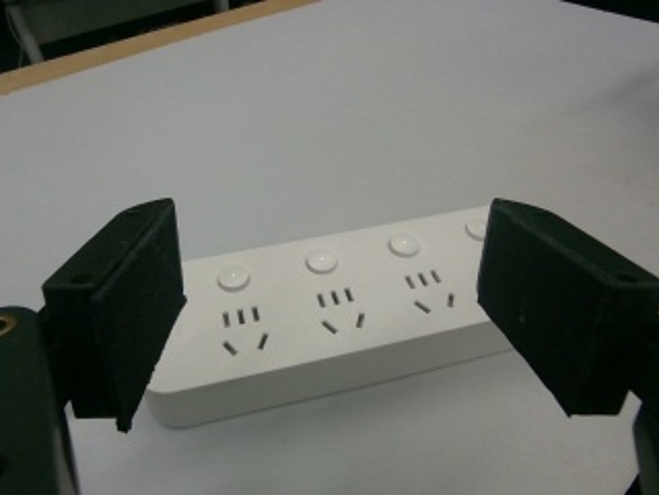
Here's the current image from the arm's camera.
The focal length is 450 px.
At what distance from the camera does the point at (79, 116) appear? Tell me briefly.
Along the camera's viewing axis, the point at (79, 116) is 0.368 metres out.
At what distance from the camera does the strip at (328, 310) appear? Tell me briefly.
Along the camera's viewing axis, the strip at (328, 310) is 0.193 metres out.
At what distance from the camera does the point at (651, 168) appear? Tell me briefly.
Along the camera's viewing axis, the point at (651, 168) is 0.328 metres out.
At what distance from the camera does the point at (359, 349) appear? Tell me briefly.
Along the camera's viewing axis, the point at (359, 349) is 0.180 metres out.
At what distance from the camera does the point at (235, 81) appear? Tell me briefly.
Along the camera's viewing axis, the point at (235, 81) is 0.420 metres out.
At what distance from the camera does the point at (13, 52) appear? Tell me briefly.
Along the camera's viewing axis, the point at (13, 52) is 1.448 metres out.
